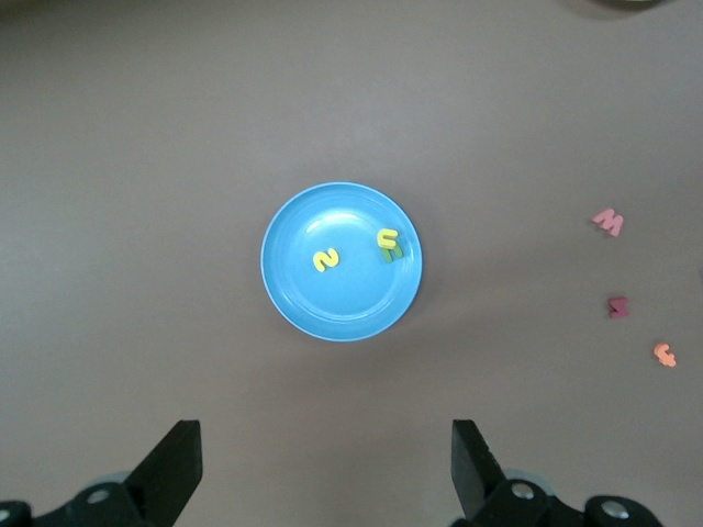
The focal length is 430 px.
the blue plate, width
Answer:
196 mm.
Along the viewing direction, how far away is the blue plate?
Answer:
545 mm.
